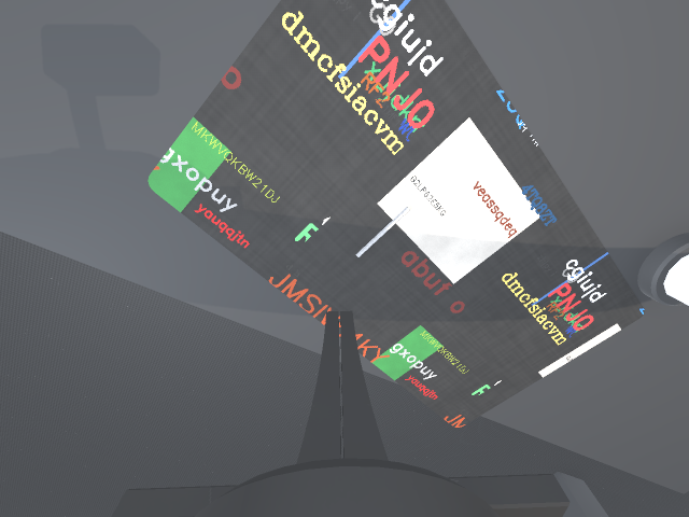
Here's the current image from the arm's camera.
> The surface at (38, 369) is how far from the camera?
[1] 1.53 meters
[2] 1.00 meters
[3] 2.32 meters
1
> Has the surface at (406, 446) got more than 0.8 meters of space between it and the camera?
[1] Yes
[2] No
1
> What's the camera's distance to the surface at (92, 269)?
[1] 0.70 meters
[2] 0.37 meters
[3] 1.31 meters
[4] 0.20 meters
3
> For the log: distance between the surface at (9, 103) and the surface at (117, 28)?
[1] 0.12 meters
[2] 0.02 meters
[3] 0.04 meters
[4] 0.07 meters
1
